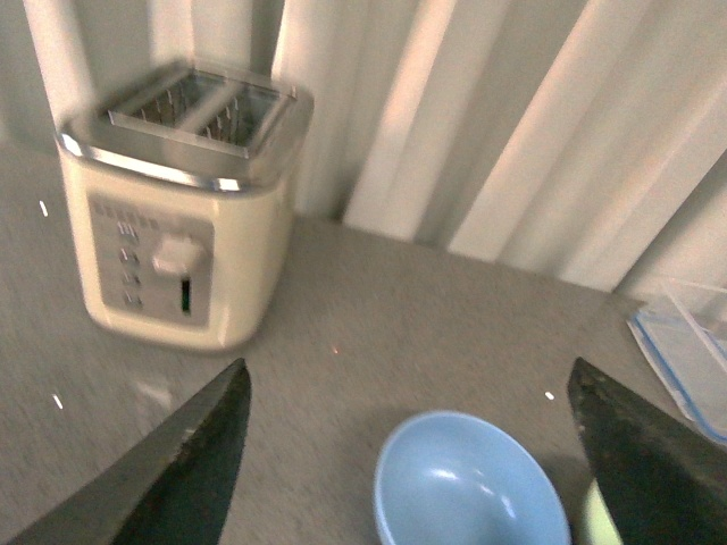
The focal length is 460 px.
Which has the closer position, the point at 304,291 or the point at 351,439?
the point at 351,439

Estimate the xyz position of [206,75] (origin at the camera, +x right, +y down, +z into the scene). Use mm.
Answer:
(-141, -183, 405)

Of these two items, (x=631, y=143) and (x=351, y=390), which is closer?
(x=351, y=390)

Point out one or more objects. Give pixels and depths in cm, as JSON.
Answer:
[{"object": "blue bowl", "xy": [471, 483], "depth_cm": 34.7}]

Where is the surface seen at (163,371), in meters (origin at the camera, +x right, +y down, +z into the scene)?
(-0.163, 0.076, 0.368)

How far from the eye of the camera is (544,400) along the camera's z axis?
0.46 metres

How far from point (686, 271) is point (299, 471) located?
0.62m

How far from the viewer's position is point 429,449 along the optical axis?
0.34 metres

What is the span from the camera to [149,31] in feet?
1.61

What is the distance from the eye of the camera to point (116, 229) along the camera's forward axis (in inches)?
12.05

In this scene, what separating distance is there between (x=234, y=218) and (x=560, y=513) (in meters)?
0.29

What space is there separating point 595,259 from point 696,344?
16.8 centimetres

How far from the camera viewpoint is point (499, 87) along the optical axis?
0.51m

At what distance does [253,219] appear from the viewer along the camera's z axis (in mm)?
308

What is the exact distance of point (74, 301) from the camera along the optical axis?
0.40 meters

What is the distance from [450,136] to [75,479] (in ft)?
1.58

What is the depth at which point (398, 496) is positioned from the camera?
0.32 m

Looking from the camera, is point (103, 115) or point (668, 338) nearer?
point (103, 115)
